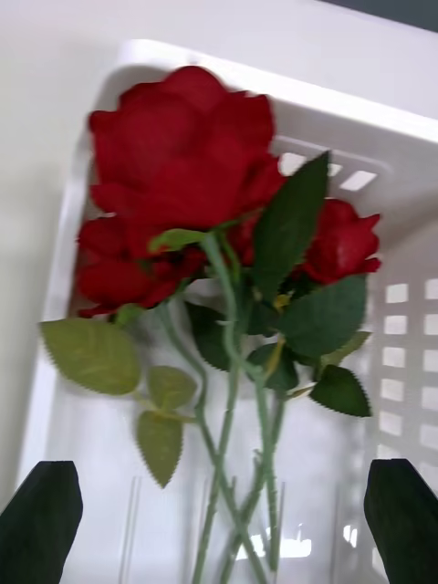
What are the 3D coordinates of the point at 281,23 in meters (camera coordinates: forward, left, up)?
(0.323, -0.061, 0.246)

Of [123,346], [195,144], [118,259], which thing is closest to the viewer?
[195,144]

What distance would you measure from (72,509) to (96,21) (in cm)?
34.0

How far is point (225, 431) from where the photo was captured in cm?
25.1

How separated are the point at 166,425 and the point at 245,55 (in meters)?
0.31

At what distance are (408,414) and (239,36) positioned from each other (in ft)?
1.11

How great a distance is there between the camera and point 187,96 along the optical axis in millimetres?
160

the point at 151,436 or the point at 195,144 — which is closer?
the point at 195,144

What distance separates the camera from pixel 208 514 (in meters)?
0.26

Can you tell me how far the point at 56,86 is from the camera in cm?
27.3

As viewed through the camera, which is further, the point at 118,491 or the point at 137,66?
the point at 118,491

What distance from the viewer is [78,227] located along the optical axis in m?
0.23

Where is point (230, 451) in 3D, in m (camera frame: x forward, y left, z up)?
(0.265, -0.012, -0.117)

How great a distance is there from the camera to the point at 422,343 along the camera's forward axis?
256 millimetres

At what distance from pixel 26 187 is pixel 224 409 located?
0.719ft

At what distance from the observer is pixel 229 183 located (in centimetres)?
15.7

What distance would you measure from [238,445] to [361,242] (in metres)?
0.17

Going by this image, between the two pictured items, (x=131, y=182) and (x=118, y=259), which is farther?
(x=118, y=259)

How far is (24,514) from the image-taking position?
0.08 m

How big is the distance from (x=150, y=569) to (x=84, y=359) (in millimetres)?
156

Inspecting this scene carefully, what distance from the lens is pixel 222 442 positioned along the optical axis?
0.25 m

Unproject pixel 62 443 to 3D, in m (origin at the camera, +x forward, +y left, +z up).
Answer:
(0.242, 0.103, -0.102)

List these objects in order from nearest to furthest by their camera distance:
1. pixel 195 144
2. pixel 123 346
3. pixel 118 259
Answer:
pixel 195 144 < pixel 118 259 < pixel 123 346
